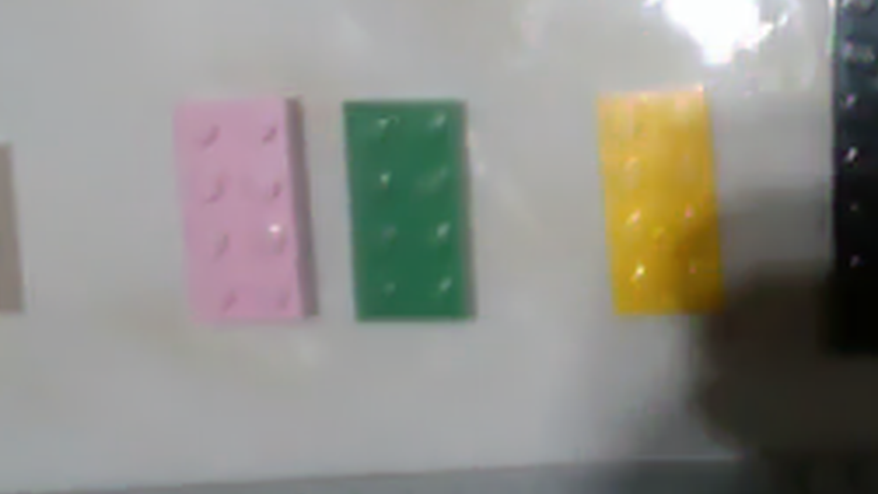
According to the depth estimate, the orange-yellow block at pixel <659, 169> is 224 millimetres from the camera.
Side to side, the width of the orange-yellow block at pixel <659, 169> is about 16 millimetres.
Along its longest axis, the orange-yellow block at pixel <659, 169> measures 31 millimetres.
